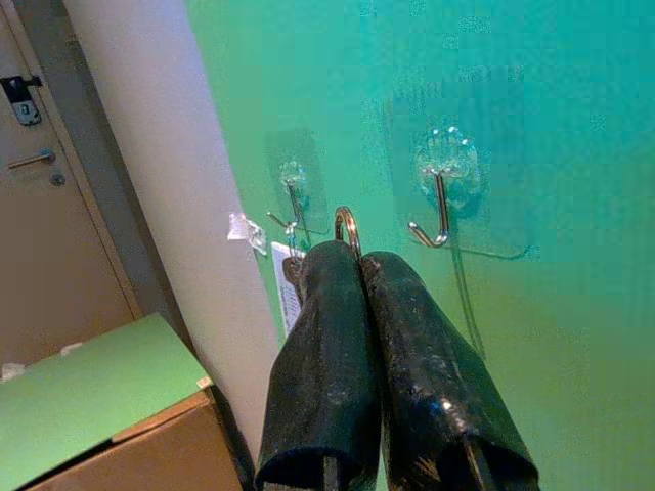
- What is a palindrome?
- A palindrome is a word or phrase that reads the same forwards and backwards.
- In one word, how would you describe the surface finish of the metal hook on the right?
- Shiny
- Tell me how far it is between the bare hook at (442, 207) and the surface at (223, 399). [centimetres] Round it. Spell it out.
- seventy-nine centimetres
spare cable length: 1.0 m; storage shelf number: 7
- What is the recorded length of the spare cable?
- 1.0 m
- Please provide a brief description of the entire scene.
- Two dark gripper fingers reach towards a green surface on which metal hooks are mounted with clear adhesive pads. A door with a lever handle is visible on the left, and a cardboard box with a green top stands in the lower left.
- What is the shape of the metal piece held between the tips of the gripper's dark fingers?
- Curved, like a loop
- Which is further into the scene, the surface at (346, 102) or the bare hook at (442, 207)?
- the surface at (346, 102)
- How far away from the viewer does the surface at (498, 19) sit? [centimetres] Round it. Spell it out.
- eleven centimetres
